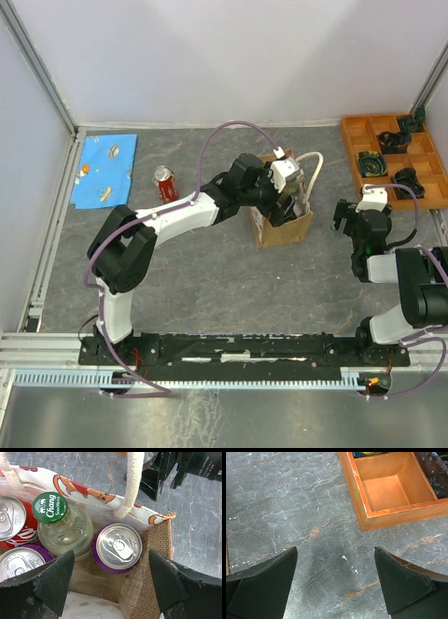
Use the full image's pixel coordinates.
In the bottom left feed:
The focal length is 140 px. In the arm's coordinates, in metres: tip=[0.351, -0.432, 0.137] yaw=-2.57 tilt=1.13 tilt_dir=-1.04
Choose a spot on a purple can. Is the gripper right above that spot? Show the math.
Purple can: pixel (118, 547)
Spot straight below the gripper: (110, 553)
Offset right in the image ≈ 0.010 m
Offset up in the image ≈ 0.007 m
Image right, in the arm's axes = (cos(yaw), sin(yaw)) = (cos(-2.57), sin(-2.57)) = (-0.841, -0.541)
Image up, in the arm's axes = (-sin(yaw), cos(yaw)) = (0.541, -0.841)
Move = offset right · image right + offset up · image up = 0.010 · (-0.841, -0.541) + 0.007 · (0.541, -0.841) = (-0.005, -0.011) m
Goal = tip + move = (0.351, -0.432) + (-0.005, -0.011) = (0.346, -0.443) m
Distance to move = √((-0.005)² + (-0.011)²) = 0.012 m
Lined up (within 0.02 m)? 0.012 < 0.02, so yes
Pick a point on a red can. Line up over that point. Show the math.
Red can: pixel (12, 521)
Spot straight below the gripper: (110, 553)
Offset right in the image ≈ -0.110 m
Offset up in the image ≈ 0.035 m
Image right, in the arm's axes = (cos(yaw), sin(yaw)) = (cos(-2.57), sin(-2.57)) = (-0.841, -0.541)
Image up, in the arm's axes = (-sin(yaw), cos(yaw)) = (0.541, -0.841)
Move = offset right · image right + offset up · image up = -0.110 · (-0.841, -0.541) + 0.035 · (0.541, -0.841) = (0.111, 0.030) m
Goal = tip + move = (0.351, -0.432) + (0.111, 0.030) = (0.462, -0.402) m
Distance to move = √(0.111² + 0.030²) = 0.115 m
Lined up before the move (within 0.02 m)? 0.115 ≥ 0.02, so no
